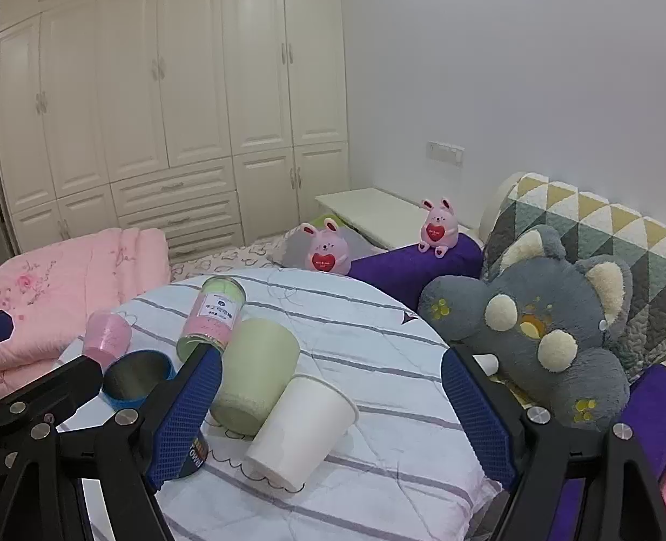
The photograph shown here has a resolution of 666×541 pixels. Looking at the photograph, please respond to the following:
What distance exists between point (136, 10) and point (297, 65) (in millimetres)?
1098

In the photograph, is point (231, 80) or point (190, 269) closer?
point (190, 269)

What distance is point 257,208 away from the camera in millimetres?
2098

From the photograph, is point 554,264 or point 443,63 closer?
point 554,264

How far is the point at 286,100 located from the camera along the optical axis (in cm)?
187.8

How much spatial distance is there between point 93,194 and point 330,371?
1974mm

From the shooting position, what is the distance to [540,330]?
25.20 inches

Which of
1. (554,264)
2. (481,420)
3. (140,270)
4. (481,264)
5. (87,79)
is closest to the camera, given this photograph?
(481,420)

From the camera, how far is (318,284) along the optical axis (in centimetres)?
54.2

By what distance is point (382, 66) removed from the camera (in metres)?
1.563

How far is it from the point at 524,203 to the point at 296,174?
1.556 meters

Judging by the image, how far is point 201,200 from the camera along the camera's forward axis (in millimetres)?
1919

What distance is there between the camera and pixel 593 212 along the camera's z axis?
682 mm

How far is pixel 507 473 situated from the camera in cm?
6.5

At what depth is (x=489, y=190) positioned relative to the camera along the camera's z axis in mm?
1185

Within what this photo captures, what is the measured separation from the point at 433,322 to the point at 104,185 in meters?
1.910

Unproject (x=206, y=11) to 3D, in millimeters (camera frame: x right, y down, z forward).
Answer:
(-746, -1522, 1415)

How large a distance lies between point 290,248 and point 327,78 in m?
1.238

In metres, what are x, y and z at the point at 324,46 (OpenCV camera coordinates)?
(-0.053, -1.437, 1.799)

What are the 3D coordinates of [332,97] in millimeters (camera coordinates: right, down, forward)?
(-2, -1127, 1979)

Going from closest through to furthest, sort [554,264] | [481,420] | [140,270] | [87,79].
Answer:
[481,420]
[554,264]
[140,270]
[87,79]

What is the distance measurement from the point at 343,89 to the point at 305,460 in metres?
2.213
